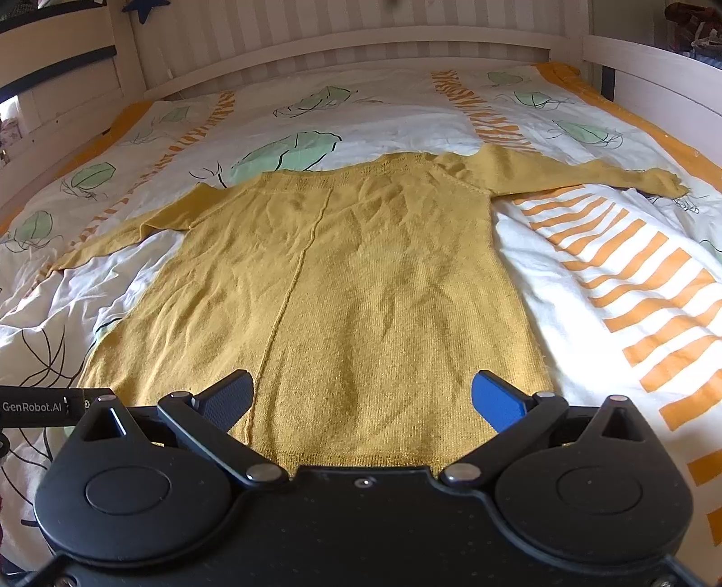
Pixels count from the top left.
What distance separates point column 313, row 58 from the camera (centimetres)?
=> 105.4 centimetres.
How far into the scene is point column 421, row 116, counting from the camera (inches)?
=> 24.8 inches.
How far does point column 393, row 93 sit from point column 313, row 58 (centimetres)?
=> 47.7 centimetres.
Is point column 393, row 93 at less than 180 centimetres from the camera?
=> Yes.
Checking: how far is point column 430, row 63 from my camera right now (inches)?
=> 39.9 inches.
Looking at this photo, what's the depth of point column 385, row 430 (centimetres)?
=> 18.1 centimetres.
